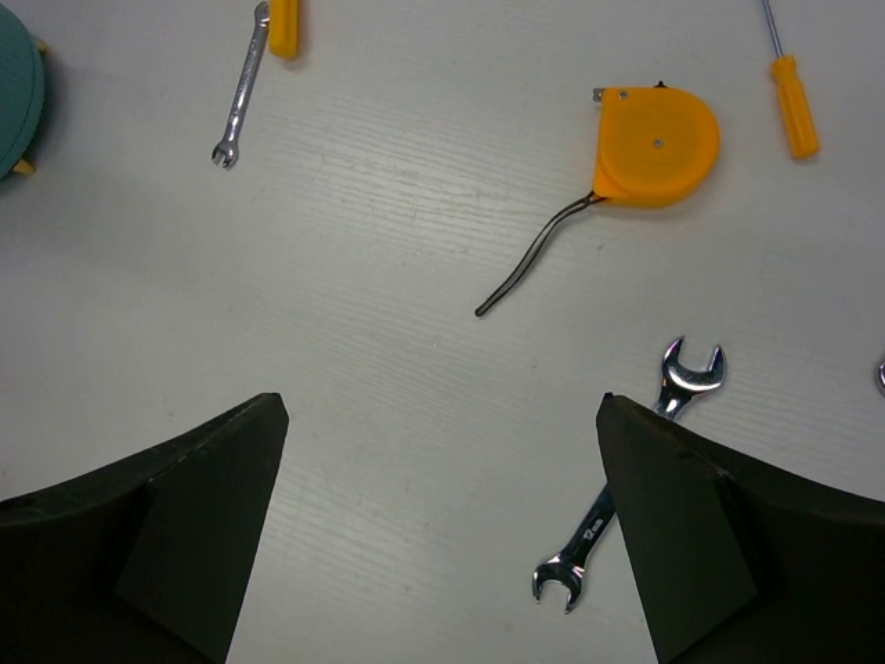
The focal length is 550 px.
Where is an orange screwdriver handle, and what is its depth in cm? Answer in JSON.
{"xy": [791, 90], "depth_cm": 25.6}
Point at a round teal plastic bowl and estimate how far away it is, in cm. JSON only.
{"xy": [22, 82], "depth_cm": 34.3}
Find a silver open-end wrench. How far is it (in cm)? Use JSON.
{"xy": [683, 383], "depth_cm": 25.9}
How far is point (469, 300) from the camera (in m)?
0.29
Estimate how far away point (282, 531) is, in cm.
30.1
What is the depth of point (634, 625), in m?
0.25
